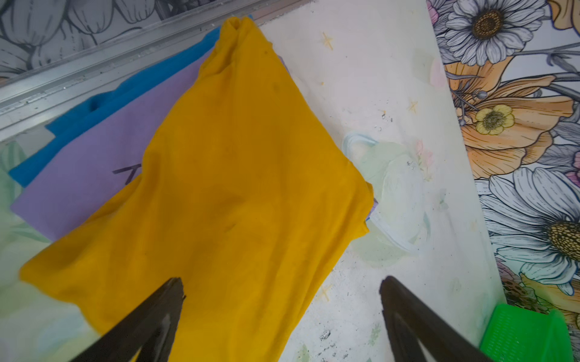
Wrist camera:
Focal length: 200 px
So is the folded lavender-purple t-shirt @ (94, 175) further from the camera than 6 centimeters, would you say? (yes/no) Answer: yes
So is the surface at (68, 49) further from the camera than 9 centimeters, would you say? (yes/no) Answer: yes
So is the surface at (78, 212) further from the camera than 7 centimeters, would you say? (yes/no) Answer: yes
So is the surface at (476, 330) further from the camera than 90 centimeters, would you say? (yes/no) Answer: no
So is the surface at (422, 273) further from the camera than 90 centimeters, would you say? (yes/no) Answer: no
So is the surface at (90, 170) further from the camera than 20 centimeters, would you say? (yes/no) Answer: no
